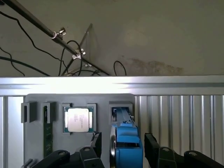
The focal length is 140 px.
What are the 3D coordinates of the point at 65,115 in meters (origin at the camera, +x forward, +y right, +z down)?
(0.249, -0.083, 0.054)

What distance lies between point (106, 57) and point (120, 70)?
0.151 m

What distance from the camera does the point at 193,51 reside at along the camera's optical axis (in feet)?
3.589

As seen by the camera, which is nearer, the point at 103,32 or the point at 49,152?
the point at 49,152

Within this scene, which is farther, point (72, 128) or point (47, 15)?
point (47, 15)

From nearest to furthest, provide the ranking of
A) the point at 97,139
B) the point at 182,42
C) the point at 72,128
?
the point at 97,139 → the point at 72,128 → the point at 182,42

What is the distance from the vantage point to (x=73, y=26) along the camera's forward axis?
112.2cm

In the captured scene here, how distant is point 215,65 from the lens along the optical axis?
1.084 metres

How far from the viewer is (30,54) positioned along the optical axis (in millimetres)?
1122

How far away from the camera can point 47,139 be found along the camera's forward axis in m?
0.242

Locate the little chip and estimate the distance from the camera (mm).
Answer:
(78, 119), 244 mm

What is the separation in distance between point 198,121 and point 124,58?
89.0 centimetres

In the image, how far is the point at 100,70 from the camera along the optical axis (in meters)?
1.052

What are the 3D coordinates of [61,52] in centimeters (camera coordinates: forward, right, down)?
(111.4, -40.5, -27.0)

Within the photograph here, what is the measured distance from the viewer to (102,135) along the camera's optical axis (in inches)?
10.18

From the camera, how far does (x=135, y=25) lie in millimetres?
1113

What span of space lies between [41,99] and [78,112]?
0.256 ft

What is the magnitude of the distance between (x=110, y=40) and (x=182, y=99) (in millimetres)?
943
